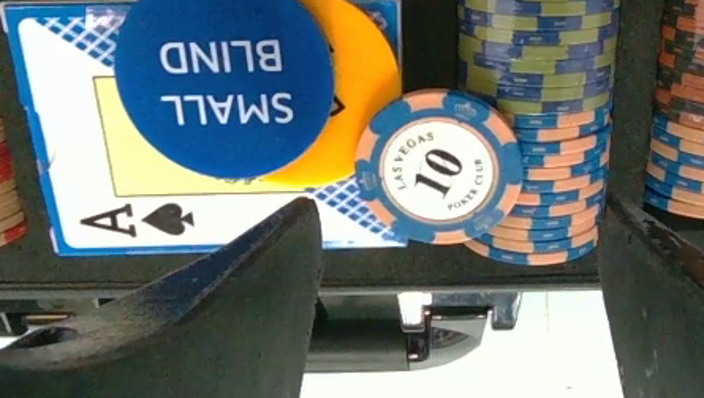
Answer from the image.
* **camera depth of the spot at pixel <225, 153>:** 165 millimetres
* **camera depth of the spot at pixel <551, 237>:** 165 millimetres
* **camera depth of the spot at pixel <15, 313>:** 219 millimetres
